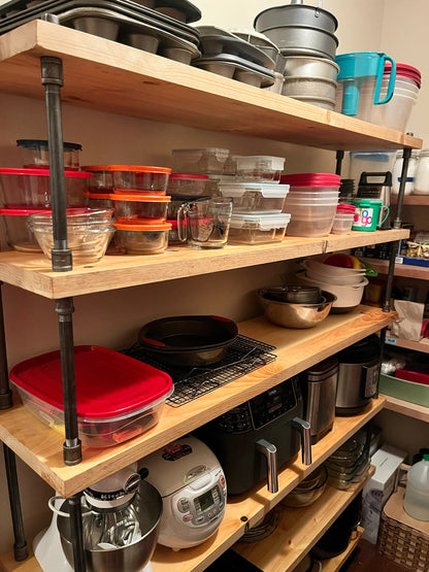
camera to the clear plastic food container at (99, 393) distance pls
About 1.15m

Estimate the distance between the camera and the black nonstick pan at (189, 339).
About 1.52m

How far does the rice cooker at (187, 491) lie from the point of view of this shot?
About 1.29m

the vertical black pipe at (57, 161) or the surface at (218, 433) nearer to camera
The vertical black pipe at (57, 161)

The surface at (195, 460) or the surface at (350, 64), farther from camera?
The surface at (350, 64)

